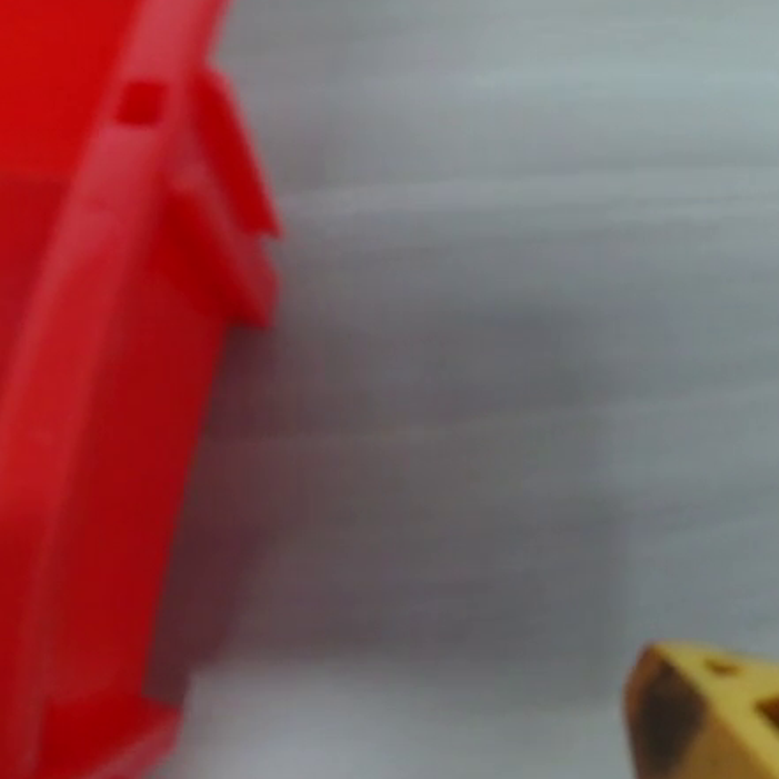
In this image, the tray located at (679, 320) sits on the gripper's right.
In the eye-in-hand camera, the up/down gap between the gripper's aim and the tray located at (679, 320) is 0.020 m up.
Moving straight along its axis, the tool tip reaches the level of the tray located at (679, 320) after 0.074 m.
